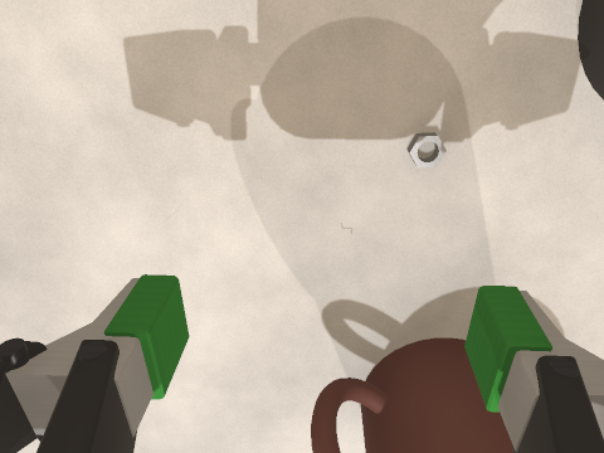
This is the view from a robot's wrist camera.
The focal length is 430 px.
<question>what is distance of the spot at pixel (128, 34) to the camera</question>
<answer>16.4cm</answer>
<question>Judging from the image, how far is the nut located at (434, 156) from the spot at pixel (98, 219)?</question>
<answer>14.8cm</answer>
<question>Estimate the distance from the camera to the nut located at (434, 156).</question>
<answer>17.3cm</answer>
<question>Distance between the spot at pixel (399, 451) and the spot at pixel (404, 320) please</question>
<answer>6.0cm</answer>
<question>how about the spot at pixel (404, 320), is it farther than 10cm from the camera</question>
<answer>Yes</answer>
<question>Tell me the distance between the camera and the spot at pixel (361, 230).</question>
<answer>19.2cm</answer>
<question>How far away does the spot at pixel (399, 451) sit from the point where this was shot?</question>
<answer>17.0cm</answer>
